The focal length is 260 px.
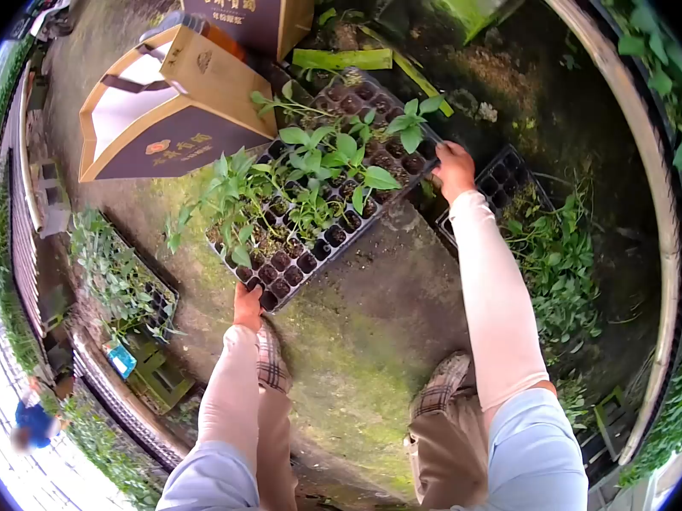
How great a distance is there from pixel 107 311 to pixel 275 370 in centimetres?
57.5

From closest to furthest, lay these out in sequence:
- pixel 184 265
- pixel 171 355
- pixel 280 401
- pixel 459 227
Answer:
pixel 459 227, pixel 280 401, pixel 184 265, pixel 171 355

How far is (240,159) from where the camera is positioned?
1.394 feet

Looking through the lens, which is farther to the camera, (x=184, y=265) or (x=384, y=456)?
(x=384, y=456)

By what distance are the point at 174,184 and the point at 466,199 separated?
71.4 cm

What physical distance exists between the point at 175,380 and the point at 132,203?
0.690m

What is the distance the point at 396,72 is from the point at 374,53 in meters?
0.073

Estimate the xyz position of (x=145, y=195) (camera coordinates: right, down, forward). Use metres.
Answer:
(-0.627, -0.195, 0.652)

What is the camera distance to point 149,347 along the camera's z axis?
745mm

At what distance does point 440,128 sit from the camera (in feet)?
1.747

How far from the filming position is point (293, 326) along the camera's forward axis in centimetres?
66.6

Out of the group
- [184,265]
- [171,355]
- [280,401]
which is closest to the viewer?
[280,401]

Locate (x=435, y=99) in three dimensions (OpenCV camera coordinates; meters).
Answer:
(0.140, -0.233, 0.322)

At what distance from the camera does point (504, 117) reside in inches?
20.08

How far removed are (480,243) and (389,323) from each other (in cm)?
36.5

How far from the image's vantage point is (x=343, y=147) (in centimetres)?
37.7

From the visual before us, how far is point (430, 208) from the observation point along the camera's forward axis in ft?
2.020

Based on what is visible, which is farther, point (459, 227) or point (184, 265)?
point (184, 265)

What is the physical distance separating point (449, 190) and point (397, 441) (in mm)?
862

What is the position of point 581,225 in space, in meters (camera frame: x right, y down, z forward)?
(0.754, -0.100, 0.556)

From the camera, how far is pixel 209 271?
0.669 m

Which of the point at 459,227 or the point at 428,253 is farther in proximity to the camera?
the point at 428,253

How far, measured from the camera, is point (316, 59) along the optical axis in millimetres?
530
